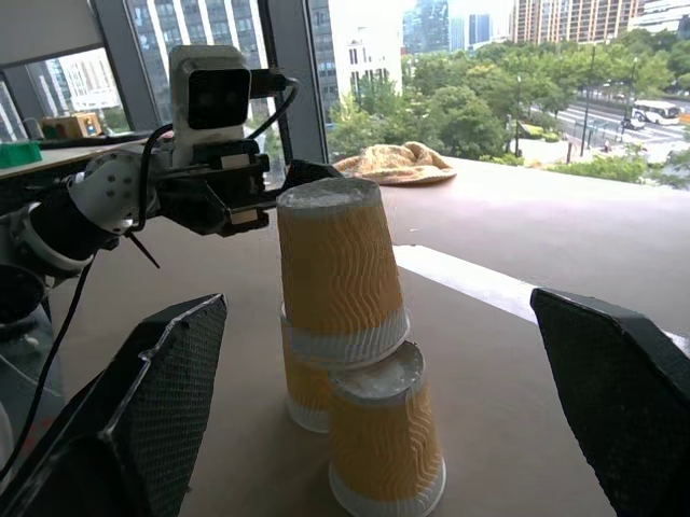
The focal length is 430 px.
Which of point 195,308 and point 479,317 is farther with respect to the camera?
point 479,317

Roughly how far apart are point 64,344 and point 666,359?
486mm

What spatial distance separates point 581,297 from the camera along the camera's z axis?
89 mm

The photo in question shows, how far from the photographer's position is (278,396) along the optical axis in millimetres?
326

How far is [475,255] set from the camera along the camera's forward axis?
0.49 metres

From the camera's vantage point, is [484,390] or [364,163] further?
[364,163]

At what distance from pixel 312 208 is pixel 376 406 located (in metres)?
0.10

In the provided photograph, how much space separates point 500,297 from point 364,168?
1.665 feet

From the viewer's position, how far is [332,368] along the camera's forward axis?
21.5cm

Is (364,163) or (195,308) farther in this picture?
(364,163)

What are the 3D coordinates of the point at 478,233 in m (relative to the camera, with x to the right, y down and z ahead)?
(0.180, -0.038, 0.551)

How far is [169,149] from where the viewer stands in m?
0.33

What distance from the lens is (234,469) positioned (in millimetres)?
269

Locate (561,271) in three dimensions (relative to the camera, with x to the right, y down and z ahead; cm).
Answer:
(23.1, 1.0, 43.8)

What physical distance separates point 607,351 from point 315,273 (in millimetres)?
138

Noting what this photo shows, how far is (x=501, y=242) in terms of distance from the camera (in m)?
0.52

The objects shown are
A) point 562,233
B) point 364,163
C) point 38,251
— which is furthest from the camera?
point 364,163

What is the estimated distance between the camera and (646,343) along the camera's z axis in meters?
0.07

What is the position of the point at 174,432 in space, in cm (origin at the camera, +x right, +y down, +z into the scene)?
(-2.9, 3.0, 7.2)

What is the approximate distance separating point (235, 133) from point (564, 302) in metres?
0.26

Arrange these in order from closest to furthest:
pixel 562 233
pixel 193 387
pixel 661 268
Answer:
pixel 193 387, pixel 661 268, pixel 562 233

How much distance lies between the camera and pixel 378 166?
2.830 feet

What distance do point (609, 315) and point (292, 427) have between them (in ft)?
0.85
